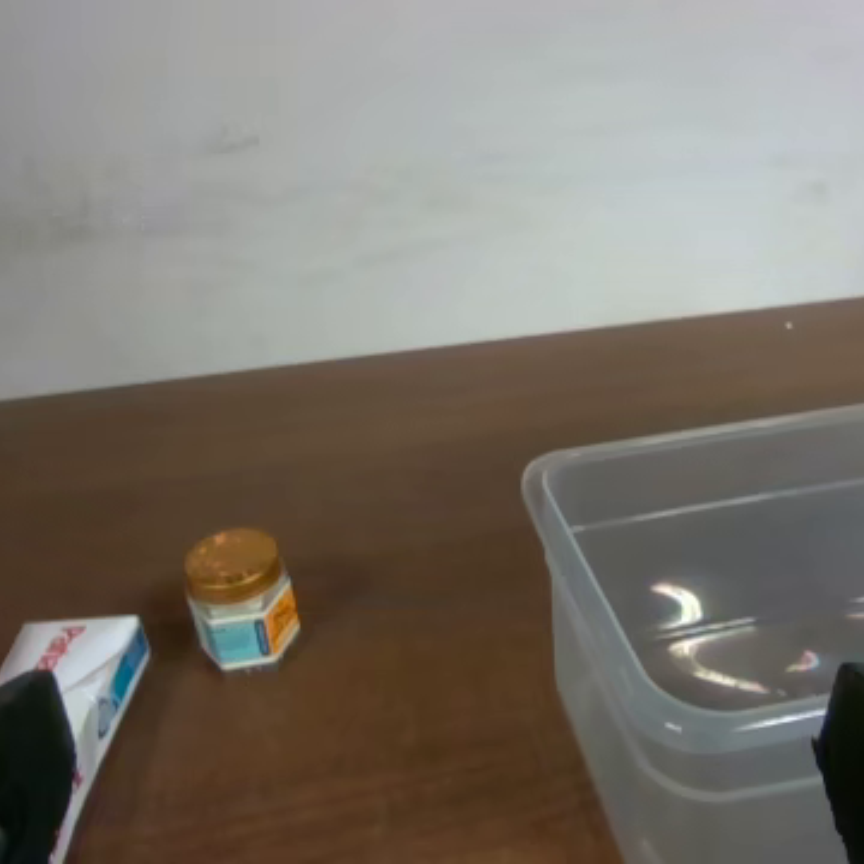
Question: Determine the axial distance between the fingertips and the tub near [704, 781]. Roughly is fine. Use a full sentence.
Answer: The gripper's remaining advance to be level with the tub near [704, 781] is 0.07 m.

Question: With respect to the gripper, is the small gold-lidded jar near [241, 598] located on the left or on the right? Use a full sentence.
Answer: To bring the tool in line with the small gold-lidded jar near [241, 598], nudge it left.

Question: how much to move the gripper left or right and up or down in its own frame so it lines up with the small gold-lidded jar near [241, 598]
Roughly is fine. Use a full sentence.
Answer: Aligning the claw with the small gold-lidded jar near [241, 598] in the end effector's frame takes 0.09 m left and 0.13 m down.

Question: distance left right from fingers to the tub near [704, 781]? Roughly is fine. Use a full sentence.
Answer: Lining my fingers up with the tub near [704, 781] takes a sideways move of 0.07 m right.

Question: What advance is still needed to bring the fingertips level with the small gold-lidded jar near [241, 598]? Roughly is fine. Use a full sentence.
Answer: Depth-wise, along the approach, the small gold-lidded jar near [241, 598] lies in front of the fingers by 0.18 m.

